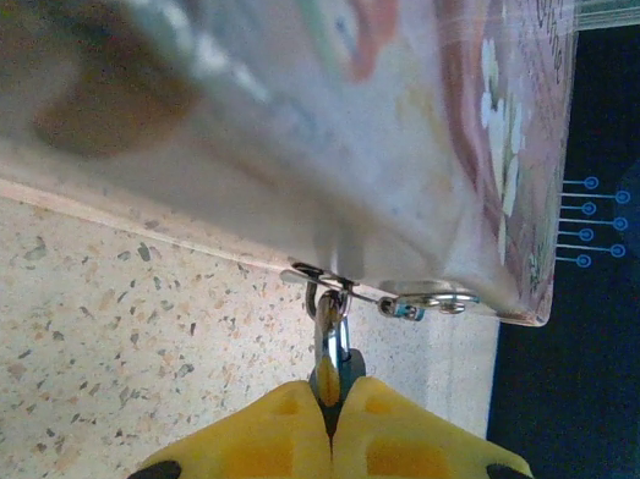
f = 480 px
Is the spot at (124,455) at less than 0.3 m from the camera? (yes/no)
yes

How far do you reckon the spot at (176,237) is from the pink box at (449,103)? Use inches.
approximately 3.2 in

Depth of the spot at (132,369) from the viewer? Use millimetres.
approximately 122 mm

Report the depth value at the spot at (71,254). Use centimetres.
approximately 10.5 cm

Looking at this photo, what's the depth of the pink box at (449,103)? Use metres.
approximately 0.081 m

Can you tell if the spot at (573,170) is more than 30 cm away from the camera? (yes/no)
yes

